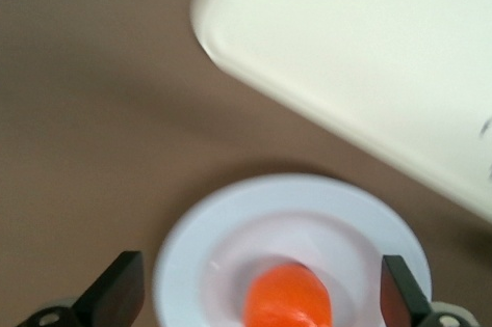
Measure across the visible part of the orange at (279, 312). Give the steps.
Real size ≈ 6.8 cm
Edge pixels: (243, 312), (331, 312)
Apparent size = 331 - 243 = 88 px
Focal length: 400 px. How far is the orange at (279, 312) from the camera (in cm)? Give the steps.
Depth = focal length * real size / apparent size = 400 * 6.8 / 88 = 30.9 cm
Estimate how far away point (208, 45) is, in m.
0.291
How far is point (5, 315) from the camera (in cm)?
36.3
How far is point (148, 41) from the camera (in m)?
0.297
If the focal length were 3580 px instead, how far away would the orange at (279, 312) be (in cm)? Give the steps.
Depth = focal length * real size / apparent size = 3580 * 6.8 / 88 = 276.6 cm
